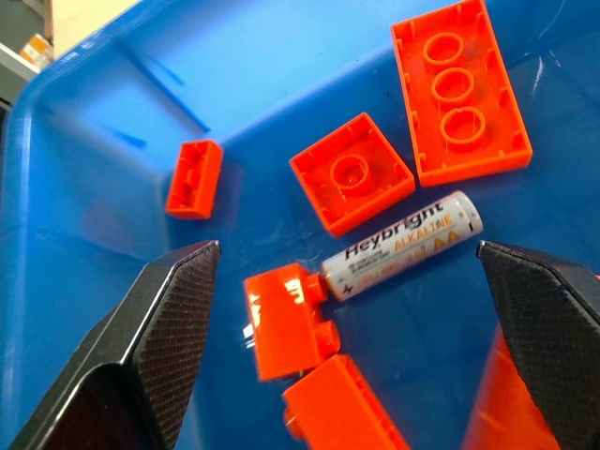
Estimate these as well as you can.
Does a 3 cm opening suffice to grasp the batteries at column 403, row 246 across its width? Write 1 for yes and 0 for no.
1

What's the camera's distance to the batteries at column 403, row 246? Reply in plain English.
From the lens, the batteries at column 403, row 246 is about 124 mm away.

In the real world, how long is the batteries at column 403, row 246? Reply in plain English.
Tip to tip, the batteries at column 403, row 246 measures about 54 mm.

